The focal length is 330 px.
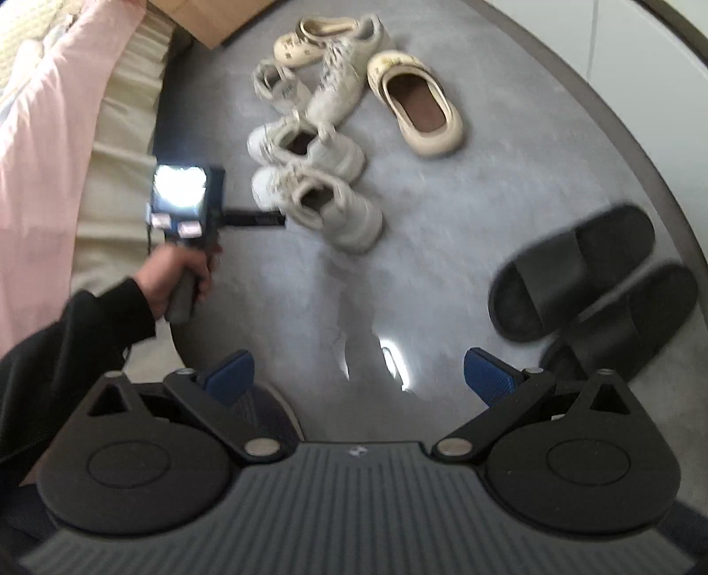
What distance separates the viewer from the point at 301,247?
0.60 meters

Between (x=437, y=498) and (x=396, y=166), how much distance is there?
0.56 m

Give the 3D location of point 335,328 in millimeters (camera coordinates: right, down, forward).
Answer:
(-42, 85, 537)

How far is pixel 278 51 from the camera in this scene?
0.69m

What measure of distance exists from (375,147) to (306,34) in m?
0.38

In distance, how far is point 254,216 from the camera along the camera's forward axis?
0.39m

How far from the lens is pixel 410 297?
0.50 metres

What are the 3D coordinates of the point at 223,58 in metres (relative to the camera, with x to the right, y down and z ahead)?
(-0.499, -0.795, 0.932)

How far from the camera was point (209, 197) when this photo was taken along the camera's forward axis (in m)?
0.32

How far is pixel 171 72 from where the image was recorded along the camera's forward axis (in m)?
1.13

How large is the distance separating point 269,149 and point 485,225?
0.39 m

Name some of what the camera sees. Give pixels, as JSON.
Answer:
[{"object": "dark sleeve", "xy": [79, 343]}]

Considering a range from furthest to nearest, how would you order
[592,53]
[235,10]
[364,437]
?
1. [235,10]
2. [364,437]
3. [592,53]

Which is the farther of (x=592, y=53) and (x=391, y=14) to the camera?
(x=391, y=14)

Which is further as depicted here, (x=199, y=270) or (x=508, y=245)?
(x=508, y=245)

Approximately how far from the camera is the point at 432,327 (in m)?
0.47

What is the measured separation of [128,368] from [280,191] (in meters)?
0.38

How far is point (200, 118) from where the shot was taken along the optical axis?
877mm
